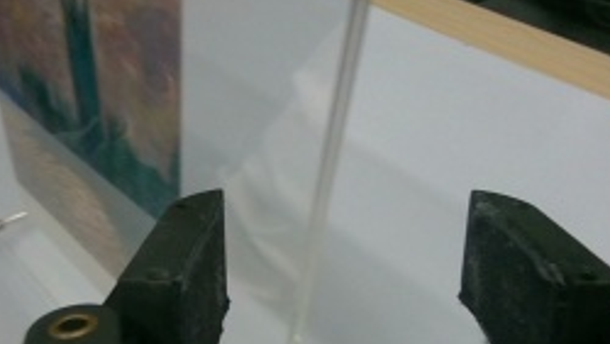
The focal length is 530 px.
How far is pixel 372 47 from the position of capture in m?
0.483

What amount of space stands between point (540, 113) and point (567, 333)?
0.375 metres

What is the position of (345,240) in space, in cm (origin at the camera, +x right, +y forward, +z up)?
(2.5, 33.1, -4.3)

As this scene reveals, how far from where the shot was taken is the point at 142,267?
0.074 meters

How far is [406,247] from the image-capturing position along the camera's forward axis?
326 mm

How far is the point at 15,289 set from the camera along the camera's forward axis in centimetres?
31.1

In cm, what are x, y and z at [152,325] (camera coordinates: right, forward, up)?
(-2.1, 7.1, -2.1)

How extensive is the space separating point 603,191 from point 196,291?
1.146 feet

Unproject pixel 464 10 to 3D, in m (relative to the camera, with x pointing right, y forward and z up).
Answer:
(0.166, 0.562, 0.167)

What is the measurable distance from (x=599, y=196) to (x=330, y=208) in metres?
0.178

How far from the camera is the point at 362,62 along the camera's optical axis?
1.535 feet

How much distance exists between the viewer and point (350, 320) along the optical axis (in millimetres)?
291

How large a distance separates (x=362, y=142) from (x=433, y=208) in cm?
7.8

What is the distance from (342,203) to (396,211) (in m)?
0.035

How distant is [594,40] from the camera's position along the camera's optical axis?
5.320 feet

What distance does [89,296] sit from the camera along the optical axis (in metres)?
0.307

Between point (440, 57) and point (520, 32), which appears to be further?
point (520, 32)

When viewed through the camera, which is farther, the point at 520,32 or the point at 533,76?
the point at 520,32

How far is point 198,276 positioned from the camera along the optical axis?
0.255 feet

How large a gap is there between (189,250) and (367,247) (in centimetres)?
25.7
